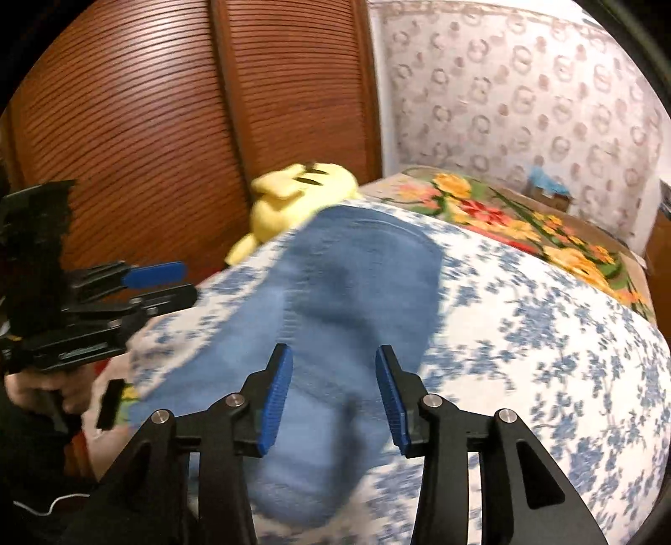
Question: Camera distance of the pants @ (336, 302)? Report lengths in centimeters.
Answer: It's roughly 17.1cm from the lens.

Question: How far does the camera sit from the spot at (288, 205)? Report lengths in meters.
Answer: Its depth is about 0.636m.

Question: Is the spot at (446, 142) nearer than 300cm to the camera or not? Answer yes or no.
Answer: Yes.

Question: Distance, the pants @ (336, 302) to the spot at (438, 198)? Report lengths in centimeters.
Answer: ~101.6cm

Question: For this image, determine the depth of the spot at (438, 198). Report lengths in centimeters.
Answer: The camera is 100.2cm from the spot at (438, 198).

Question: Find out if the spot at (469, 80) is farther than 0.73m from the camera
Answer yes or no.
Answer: Yes.

